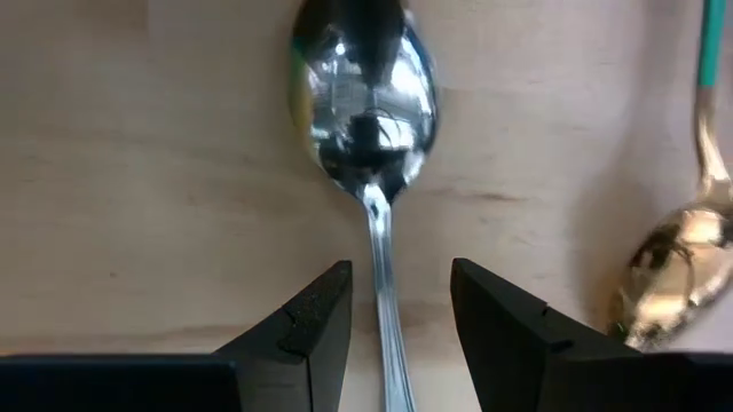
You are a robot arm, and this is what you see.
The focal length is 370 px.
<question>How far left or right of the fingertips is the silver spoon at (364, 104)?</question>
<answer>11 mm to the left</answer>
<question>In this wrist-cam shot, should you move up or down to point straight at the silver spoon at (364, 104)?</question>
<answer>up</answer>
